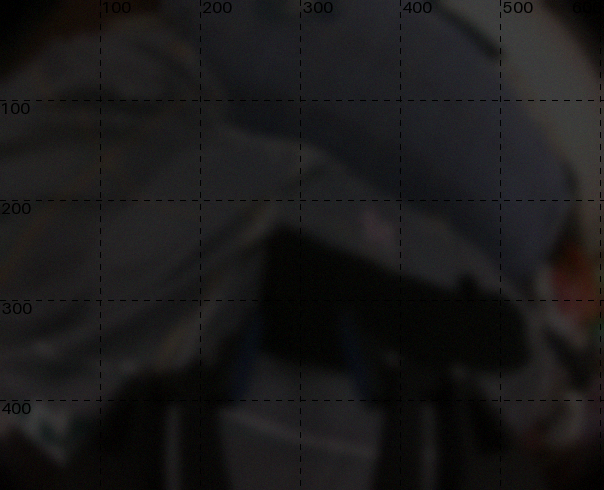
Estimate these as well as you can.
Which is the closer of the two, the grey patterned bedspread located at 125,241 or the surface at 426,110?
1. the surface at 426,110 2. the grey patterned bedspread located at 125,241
2. the grey patterned bedspread located at 125,241
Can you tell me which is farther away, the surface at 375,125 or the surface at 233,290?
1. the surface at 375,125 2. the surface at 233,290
1. the surface at 375,125
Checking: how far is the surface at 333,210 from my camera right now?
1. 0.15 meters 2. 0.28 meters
2. 0.28 meters
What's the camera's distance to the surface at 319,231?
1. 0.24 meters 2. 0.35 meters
1. 0.24 meters
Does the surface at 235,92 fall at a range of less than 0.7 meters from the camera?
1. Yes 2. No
1. Yes
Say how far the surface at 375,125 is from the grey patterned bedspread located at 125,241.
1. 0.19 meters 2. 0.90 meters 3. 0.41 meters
3. 0.41 meters
